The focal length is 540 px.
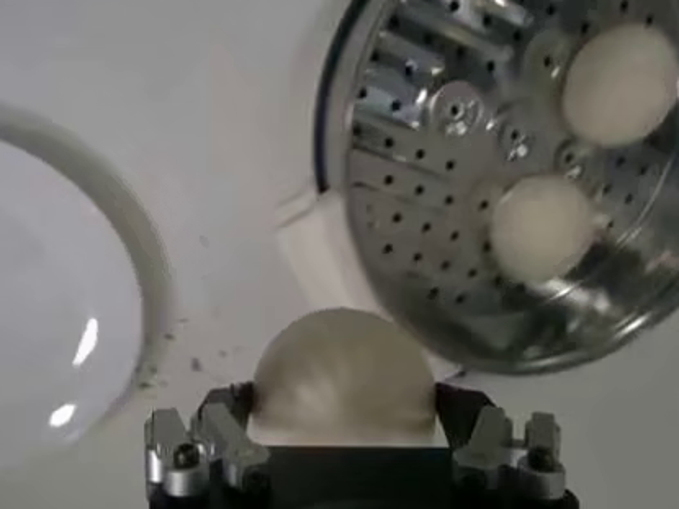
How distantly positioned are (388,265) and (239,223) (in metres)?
0.171

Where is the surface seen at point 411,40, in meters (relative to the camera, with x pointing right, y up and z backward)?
(0.044, 0.133, -0.344)

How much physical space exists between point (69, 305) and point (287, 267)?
200 mm

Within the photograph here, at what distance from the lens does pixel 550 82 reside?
1.242 feet

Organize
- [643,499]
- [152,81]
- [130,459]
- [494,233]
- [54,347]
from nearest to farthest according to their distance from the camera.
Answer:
[494,233], [152,81], [54,347], [130,459], [643,499]

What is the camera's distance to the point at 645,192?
1.399 feet

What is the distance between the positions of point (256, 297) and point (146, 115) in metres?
0.194

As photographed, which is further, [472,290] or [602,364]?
[602,364]

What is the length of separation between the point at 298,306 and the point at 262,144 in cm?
16.4

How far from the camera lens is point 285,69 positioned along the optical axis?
1.539ft

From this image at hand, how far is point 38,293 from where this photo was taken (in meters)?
0.465

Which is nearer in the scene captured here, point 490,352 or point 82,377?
point 490,352

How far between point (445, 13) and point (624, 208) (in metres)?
0.208

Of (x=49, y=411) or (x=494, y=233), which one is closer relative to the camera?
(x=494, y=233)

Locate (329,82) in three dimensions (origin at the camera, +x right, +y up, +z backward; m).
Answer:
(-0.006, 0.103, -0.330)

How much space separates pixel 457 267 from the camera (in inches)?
16.15

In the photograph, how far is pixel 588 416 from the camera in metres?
0.652

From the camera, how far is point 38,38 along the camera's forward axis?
1.349 feet

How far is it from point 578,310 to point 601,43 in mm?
184

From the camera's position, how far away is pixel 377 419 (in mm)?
227

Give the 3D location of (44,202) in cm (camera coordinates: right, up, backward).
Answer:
(-24.0, 4.3, -43.2)

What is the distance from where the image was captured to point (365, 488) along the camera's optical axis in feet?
0.479

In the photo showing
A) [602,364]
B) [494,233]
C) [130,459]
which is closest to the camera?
[494,233]
